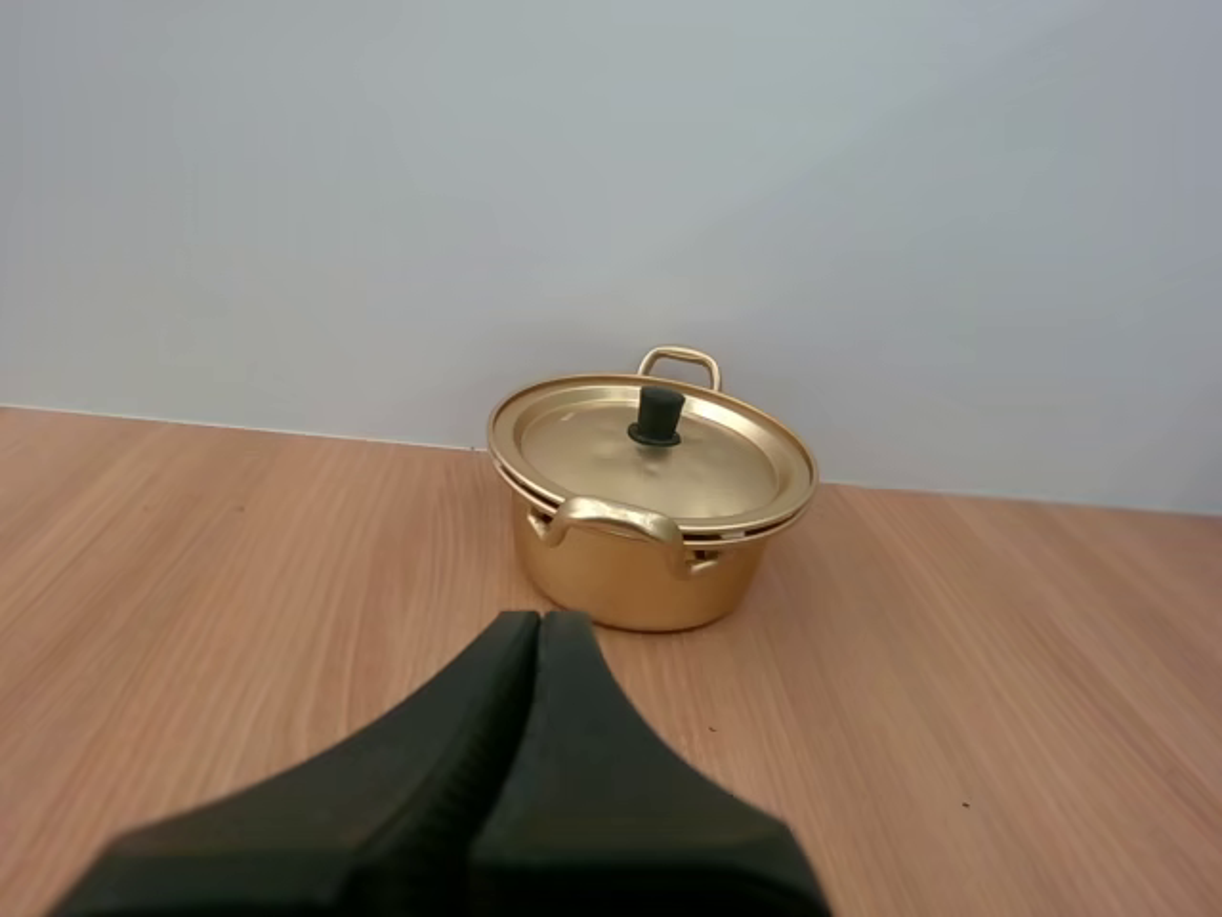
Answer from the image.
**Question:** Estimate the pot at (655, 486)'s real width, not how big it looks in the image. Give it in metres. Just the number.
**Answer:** 0.162

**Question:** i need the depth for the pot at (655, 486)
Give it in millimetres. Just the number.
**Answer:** 342

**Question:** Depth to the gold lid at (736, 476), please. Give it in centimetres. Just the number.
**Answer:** 36.5

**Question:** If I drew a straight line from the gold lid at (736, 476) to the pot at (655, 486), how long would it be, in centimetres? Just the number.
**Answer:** 4.7

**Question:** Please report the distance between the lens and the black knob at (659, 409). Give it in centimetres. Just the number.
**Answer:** 36.9

